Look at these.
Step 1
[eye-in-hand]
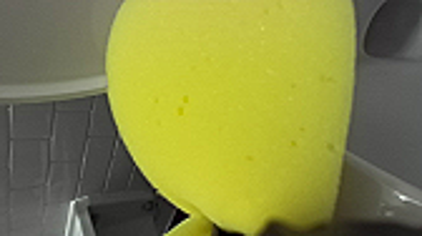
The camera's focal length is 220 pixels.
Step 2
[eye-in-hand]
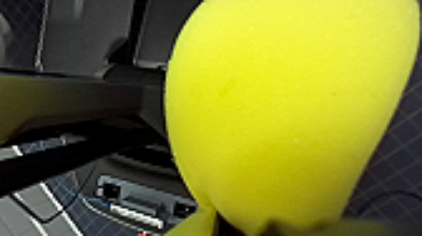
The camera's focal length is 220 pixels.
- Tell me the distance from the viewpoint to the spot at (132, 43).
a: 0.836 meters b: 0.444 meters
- b
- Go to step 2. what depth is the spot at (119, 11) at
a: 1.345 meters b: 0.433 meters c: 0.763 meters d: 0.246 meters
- b
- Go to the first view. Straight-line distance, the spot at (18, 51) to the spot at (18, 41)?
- 0.009 meters.
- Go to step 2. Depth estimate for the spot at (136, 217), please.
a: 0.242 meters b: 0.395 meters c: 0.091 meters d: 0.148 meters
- b
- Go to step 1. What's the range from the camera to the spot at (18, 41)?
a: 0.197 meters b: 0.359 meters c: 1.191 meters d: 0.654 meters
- a
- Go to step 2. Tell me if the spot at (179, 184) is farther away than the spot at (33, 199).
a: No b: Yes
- a
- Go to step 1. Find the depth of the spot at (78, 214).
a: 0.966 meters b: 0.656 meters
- b
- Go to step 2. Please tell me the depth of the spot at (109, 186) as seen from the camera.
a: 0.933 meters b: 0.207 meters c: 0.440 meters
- c
